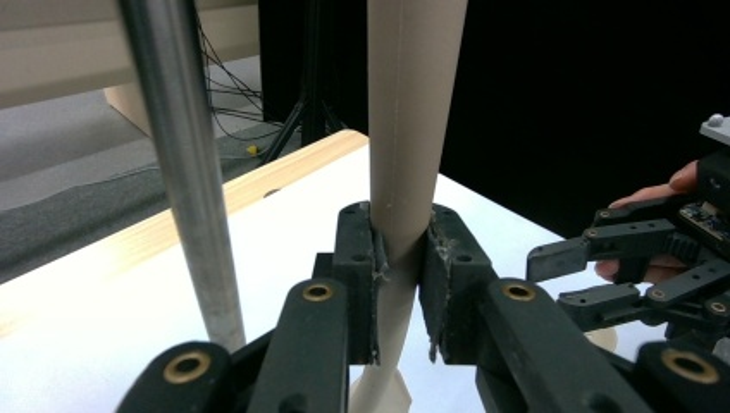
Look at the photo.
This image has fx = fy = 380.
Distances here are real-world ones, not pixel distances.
distance point (345, 64) and point (97, 281)
1.29 m
State how much farther from the camera point (345, 64) is than point (727, 166).
1.31 m
How far does point (98, 179) lie from the point of view of this shot?
1.52 m
Depth to point (236, 104), please.
2.05 m
